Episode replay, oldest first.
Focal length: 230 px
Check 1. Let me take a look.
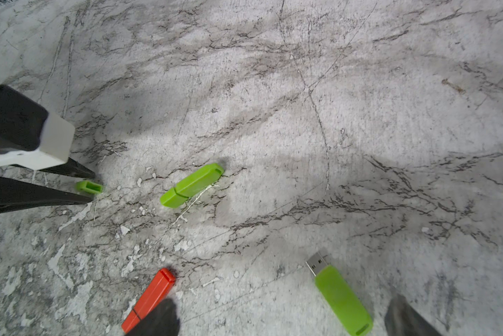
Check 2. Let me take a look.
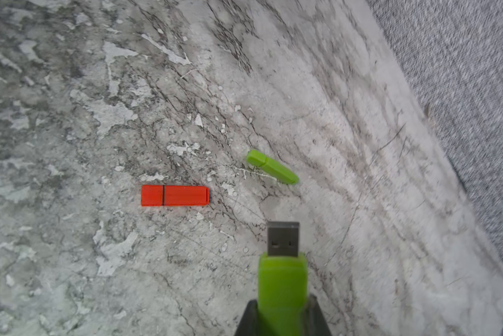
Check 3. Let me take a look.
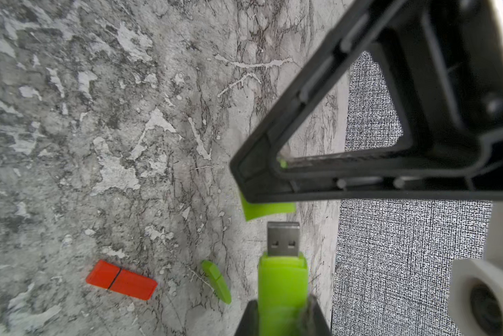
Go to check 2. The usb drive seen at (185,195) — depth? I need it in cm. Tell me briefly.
21.6 cm.
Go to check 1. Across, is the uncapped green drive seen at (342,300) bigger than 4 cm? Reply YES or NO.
NO.
